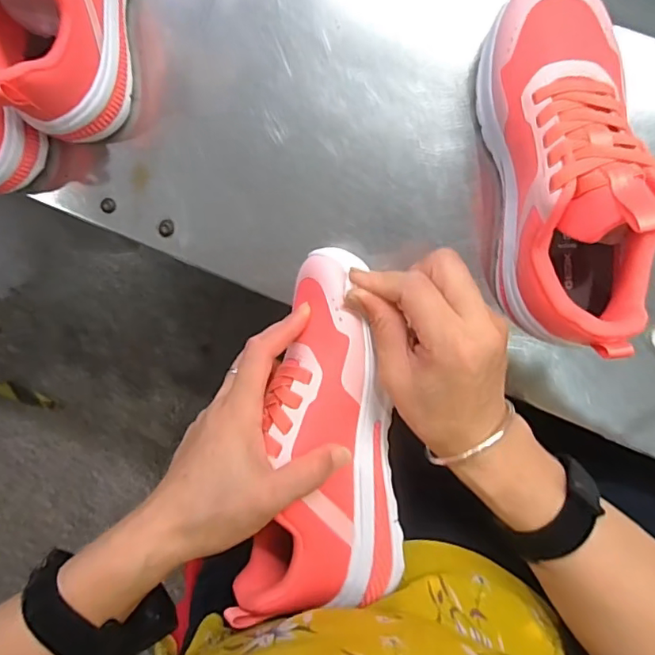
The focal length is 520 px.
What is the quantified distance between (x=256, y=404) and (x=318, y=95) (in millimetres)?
225

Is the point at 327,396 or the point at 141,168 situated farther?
the point at 141,168

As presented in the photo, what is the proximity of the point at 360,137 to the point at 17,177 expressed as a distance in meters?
0.264

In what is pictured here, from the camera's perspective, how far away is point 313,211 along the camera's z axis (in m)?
0.384

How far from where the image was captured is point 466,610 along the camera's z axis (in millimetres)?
342

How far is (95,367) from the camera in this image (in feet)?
3.770

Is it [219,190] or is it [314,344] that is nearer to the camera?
[314,344]

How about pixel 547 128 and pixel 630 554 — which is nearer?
pixel 547 128

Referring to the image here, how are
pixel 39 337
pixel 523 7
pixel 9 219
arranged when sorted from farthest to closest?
pixel 39 337, pixel 9 219, pixel 523 7

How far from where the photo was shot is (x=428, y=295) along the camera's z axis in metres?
0.284

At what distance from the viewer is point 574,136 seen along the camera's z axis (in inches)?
10.98

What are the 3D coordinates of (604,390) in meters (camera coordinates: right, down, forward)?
(0.198, 0.042, 0.393)

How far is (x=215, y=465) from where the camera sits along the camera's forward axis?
28.8 cm

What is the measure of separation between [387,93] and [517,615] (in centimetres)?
35.3

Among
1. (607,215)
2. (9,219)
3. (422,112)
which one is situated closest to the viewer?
(607,215)

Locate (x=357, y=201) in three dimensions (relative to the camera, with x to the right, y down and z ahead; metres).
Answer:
(0.021, -0.095, 0.378)

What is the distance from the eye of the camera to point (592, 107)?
0.287 meters

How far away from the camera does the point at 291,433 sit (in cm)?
31.3

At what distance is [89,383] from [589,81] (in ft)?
3.754

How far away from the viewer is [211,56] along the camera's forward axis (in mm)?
368

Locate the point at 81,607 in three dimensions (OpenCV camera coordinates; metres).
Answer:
(-0.127, 0.141, 0.275)

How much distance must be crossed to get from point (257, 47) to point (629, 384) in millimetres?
364

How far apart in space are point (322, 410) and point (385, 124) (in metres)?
0.207
